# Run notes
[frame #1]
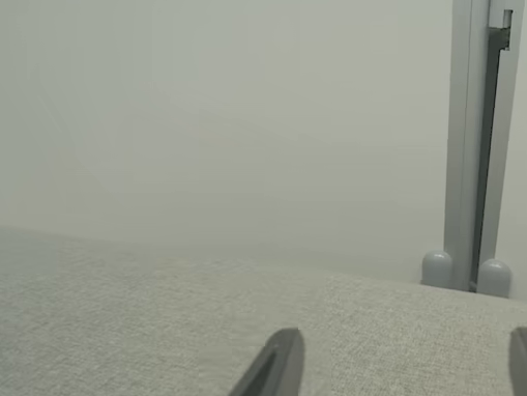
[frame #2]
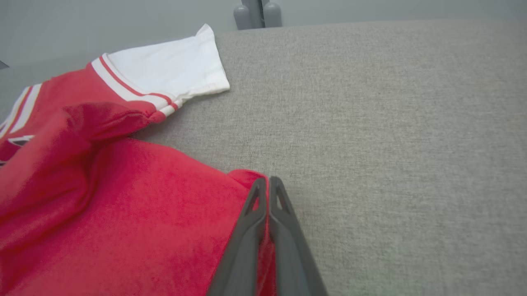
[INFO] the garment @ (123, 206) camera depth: 0.12 m.
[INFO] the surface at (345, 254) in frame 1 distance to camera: 0.67 m.
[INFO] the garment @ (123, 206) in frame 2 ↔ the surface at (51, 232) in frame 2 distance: 0.05 m.
